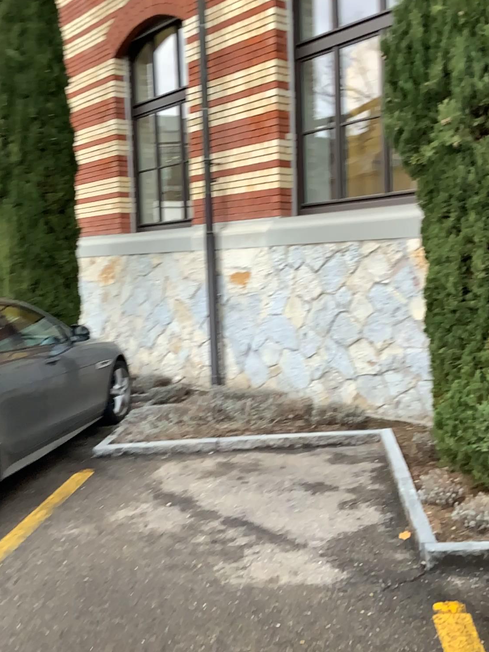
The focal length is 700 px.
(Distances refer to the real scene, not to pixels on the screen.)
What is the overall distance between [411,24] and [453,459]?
229 cm

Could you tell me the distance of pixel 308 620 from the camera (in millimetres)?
2886

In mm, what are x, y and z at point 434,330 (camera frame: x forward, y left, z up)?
(3737, -1026, -25)

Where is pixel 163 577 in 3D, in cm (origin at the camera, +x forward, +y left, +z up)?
(341, 38, -120)

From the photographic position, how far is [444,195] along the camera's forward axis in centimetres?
345

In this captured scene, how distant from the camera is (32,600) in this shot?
328 cm

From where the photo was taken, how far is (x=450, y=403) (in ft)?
11.9

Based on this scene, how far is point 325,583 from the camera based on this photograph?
10.4 feet

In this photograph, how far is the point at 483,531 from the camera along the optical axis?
11.1ft

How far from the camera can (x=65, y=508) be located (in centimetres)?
454

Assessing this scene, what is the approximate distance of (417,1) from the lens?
138 inches

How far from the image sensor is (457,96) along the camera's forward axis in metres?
3.28

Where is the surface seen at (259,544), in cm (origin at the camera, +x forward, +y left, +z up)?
(370, -8, -114)
